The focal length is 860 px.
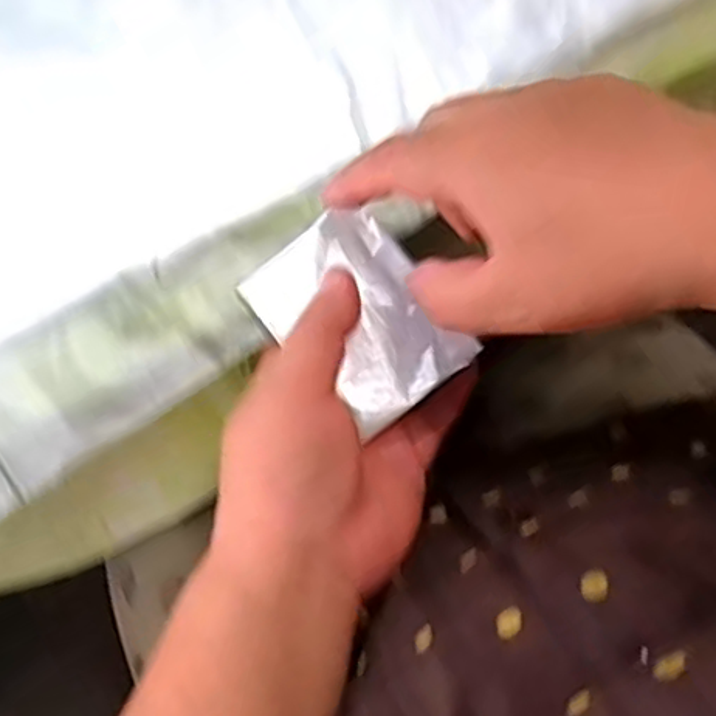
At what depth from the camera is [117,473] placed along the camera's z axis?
0.435 m

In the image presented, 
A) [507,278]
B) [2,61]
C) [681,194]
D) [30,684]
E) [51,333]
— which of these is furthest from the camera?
[30,684]

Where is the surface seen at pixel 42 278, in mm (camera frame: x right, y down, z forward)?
(-136, -34, 374)

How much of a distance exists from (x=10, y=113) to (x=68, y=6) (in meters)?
0.058

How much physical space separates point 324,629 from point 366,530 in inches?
1.61

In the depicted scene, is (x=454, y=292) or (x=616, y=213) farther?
(x=454, y=292)

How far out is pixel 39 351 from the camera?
352mm

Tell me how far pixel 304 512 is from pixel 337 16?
23.0 centimetres

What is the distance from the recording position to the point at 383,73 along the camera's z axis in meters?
0.388

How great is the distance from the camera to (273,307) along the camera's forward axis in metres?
0.363

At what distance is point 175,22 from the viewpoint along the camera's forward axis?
400mm

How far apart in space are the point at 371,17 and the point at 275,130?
2.75 inches

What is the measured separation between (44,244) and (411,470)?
0.615 feet

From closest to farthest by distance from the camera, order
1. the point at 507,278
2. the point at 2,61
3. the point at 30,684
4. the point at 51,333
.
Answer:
the point at 507,278 < the point at 51,333 < the point at 2,61 < the point at 30,684

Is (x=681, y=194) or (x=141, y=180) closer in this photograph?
(x=681, y=194)

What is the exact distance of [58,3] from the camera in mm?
402

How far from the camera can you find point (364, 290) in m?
0.363

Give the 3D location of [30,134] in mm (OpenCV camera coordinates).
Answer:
(-147, -100, 390)

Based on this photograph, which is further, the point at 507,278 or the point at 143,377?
the point at 143,377

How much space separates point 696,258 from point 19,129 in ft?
0.968

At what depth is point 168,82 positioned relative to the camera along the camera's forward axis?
0.396 m

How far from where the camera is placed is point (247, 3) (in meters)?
0.401

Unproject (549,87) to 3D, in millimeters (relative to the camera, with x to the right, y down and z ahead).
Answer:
(66, -93, 296)
